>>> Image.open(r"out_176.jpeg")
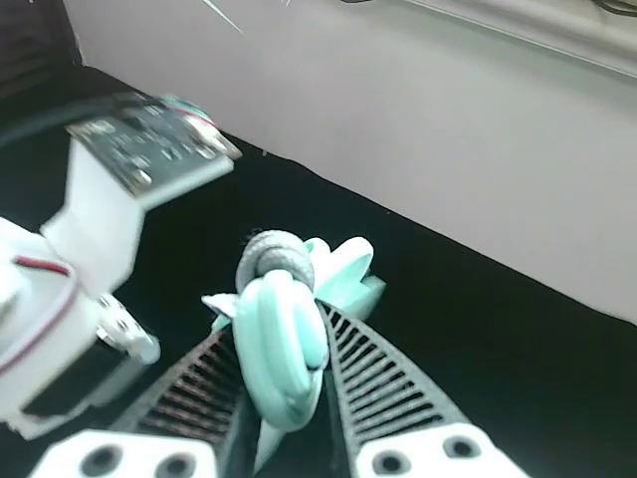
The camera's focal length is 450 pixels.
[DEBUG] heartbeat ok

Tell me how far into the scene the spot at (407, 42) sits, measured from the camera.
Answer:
0.398 metres
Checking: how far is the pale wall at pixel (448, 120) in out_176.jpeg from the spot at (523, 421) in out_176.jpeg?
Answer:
0.277 metres
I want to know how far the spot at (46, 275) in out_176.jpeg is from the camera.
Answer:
0.168 metres
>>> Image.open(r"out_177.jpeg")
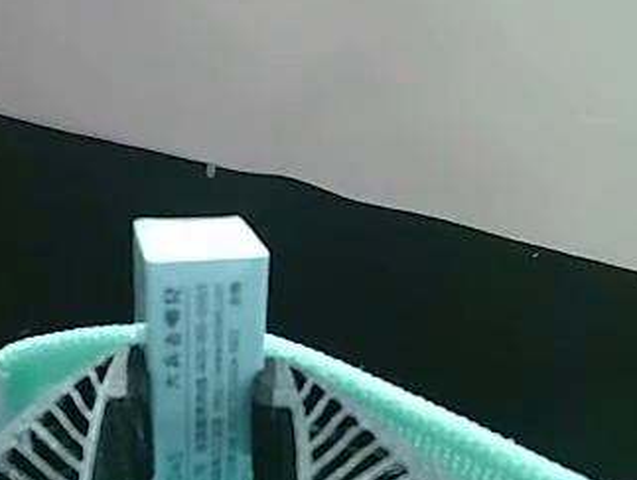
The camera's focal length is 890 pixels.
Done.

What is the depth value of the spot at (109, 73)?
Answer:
0.501 metres
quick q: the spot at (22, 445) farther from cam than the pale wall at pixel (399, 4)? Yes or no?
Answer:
no
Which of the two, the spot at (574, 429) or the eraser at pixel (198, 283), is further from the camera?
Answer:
the spot at (574, 429)
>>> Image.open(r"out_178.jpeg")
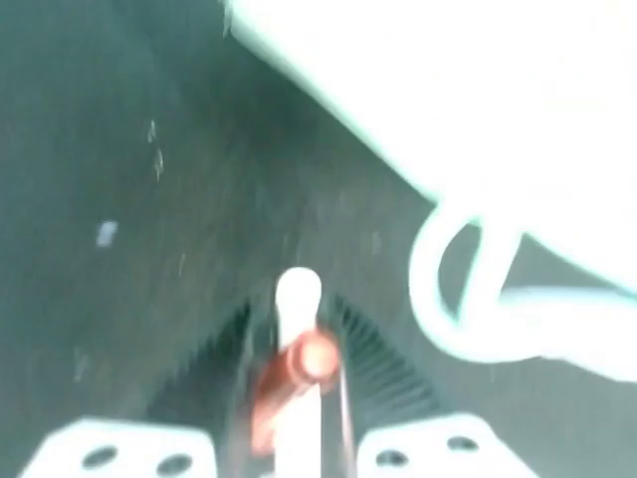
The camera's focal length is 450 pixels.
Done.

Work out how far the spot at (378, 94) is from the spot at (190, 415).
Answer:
0.163 metres
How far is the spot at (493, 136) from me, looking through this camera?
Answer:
0.218 metres
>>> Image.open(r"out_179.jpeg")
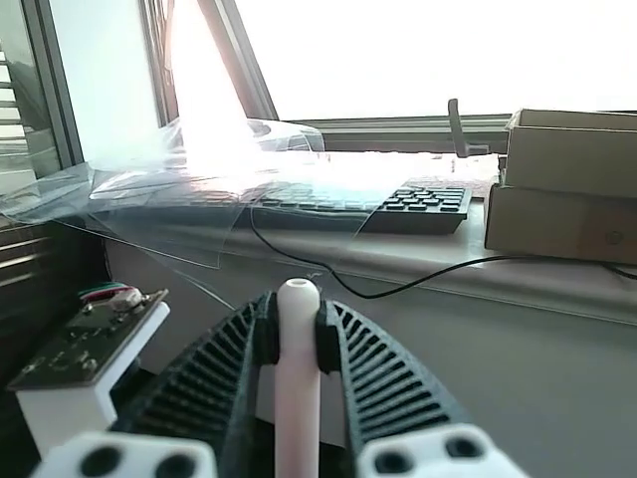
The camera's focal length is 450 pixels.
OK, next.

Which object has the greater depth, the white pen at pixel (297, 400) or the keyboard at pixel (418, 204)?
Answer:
the keyboard
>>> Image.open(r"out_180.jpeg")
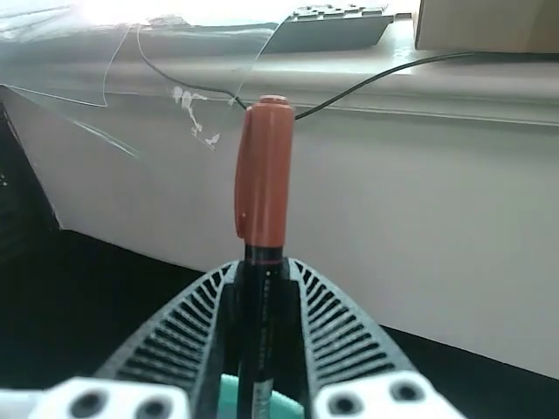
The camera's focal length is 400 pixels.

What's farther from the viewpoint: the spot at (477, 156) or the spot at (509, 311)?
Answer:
the spot at (509, 311)
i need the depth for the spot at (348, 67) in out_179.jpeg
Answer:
0.879 metres
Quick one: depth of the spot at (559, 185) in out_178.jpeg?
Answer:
0.225 metres
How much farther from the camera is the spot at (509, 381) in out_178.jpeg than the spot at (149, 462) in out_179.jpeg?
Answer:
0.159 metres
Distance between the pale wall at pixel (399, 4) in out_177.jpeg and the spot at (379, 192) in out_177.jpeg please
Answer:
0.118 metres
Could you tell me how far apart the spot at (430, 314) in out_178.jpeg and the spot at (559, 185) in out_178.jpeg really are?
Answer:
0.091 metres
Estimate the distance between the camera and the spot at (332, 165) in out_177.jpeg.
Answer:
0.474 metres
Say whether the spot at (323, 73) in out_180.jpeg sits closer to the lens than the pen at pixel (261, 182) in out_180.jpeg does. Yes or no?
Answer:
no
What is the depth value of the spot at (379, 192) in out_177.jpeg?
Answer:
0.473 metres
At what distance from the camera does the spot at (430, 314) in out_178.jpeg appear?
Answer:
0.217 metres
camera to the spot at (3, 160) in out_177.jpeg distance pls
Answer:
0.570 metres
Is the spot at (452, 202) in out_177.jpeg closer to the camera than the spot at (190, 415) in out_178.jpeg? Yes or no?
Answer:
no
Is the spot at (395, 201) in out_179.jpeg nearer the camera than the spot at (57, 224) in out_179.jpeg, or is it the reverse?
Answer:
the spot at (395, 201) in out_179.jpeg
